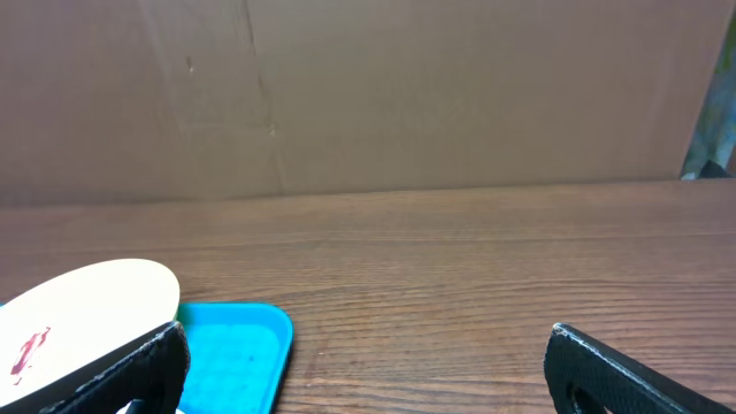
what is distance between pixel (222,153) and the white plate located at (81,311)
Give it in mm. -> approximately 315 mm
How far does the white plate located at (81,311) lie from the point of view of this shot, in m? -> approximately 0.372 m
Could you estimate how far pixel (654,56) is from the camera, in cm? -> approximately 51.5 cm
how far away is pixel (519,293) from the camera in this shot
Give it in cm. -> approximately 37.8 cm
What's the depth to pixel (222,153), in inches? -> approximately 24.3 in
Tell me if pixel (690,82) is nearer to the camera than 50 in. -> yes
